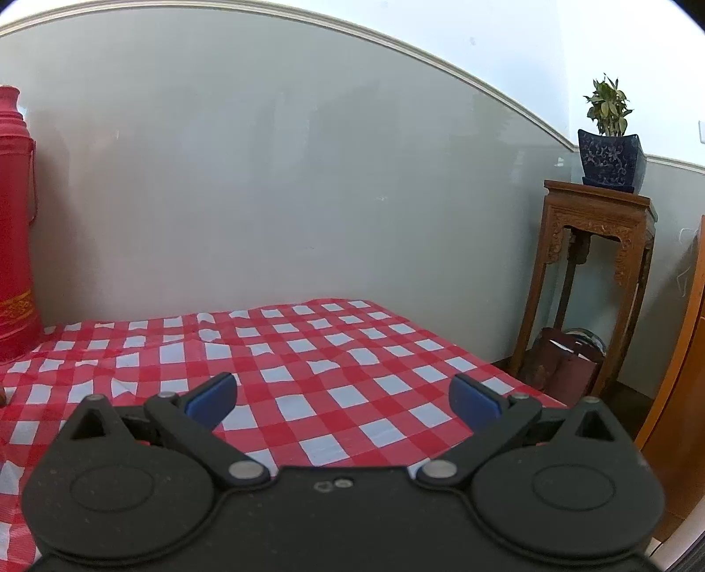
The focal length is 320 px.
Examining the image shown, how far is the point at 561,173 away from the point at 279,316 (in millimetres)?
1114

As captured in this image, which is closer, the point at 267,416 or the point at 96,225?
the point at 267,416

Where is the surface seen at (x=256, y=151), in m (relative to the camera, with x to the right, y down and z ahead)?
(-0.143, -0.239, 0.483)

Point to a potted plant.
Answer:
(610,136)

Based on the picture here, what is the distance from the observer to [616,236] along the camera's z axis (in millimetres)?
584

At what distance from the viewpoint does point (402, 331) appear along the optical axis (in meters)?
0.50

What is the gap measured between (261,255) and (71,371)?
0.35 metres

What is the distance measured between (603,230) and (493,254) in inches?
12.85

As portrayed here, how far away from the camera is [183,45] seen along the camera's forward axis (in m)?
0.36

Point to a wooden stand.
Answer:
(632, 228)

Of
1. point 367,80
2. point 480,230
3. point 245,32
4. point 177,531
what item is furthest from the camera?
point 480,230

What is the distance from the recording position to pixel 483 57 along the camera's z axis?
66.1 cm

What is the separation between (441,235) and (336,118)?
35.4cm

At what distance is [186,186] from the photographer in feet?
1.46

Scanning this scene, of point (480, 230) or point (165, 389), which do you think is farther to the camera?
point (480, 230)

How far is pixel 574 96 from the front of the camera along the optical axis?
0.91 metres

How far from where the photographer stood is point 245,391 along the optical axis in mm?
312

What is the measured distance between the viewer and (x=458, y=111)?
65.2 cm

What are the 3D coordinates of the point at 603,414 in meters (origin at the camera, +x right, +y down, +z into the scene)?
(0.074, 0.033, 0.067)
